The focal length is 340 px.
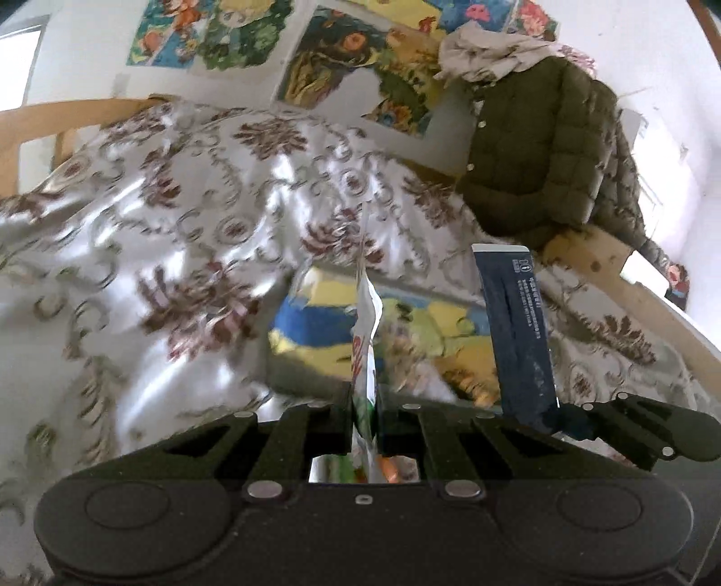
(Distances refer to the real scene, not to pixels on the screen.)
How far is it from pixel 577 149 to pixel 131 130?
101.9cm

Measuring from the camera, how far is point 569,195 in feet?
2.185

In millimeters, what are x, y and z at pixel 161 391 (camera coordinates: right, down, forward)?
(-152, 60, 214)

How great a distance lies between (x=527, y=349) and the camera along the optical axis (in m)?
0.190

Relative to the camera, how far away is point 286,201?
0.538m

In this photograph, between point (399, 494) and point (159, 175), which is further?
point (159, 175)

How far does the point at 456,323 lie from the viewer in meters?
0.518

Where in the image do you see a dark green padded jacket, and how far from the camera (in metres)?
[550,153], 0.715 metres

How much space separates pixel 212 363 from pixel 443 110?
114.2cm

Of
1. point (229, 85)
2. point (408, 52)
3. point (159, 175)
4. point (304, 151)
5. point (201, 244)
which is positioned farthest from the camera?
point (408, 52)

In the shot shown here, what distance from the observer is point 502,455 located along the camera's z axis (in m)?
0.070

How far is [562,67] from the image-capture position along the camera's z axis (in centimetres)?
64.0

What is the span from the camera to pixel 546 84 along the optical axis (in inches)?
26.23

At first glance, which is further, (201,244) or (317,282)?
(317,282)

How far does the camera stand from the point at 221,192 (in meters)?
0.486

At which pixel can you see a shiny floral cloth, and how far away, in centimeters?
(158, 235), 36.4 centimeters

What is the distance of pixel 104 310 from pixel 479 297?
2.023ft

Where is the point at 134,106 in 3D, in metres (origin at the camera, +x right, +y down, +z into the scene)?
(-0.573, -0.511, 0.575)

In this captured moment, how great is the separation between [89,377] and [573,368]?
1.964 ft
